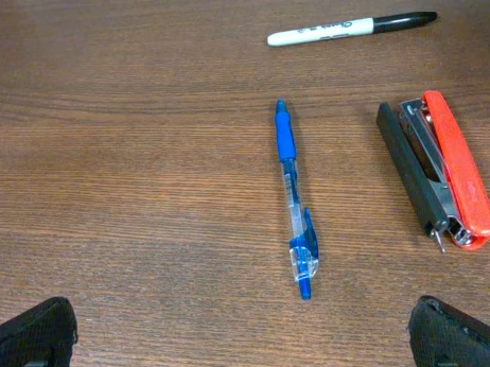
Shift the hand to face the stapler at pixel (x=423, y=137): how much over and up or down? 10.8 centimeters right, then 1.0 centimeters up
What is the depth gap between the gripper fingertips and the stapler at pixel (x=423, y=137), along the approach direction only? 13.1 centimeters
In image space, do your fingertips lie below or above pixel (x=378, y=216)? below
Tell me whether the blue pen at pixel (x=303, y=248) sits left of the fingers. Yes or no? no
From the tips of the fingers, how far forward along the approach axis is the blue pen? 8.9 centimeters
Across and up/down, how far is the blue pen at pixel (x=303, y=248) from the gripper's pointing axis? 3.2 centimeters right, then 4.2 centimeters down
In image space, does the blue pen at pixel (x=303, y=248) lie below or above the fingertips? above
